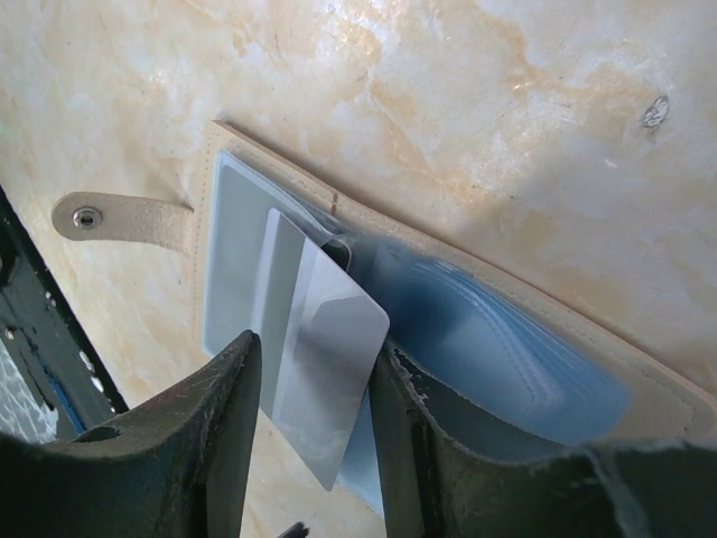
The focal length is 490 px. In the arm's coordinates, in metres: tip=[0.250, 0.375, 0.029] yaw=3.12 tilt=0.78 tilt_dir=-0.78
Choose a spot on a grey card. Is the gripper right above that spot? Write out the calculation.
Grey card: pixel (327, 358)
Where the gripper would land: (316, 337)
Error right in the image ≈ 0.005 m
Error up in the image ≈ -0.006 m
Image right, in the arm's axes = (cos(yaw), sin(yaw)) = (cos(3.12), sin(3.12)) = (-1.000, 0.022)
Image up, in the arm's axes = (-sin(yaw), cos(yaw)) = (-0.022, -1.000)
Move = error right * image right + error up * image up = 0.005 * (-1.000, 0.022) + (-0.006) * (-0.022, -1.000) = (-0.005, 0.006) m
New position = tip + move = (0.250, 0.375) + (-0.005, 0.006) = (0.245, 0.381) m
Distance to move = sqrt((-0.005)^2 + 0.006^2) = 0.008 m
Lined up (within 0.02 m)? 0.008 < 0.02, so yes
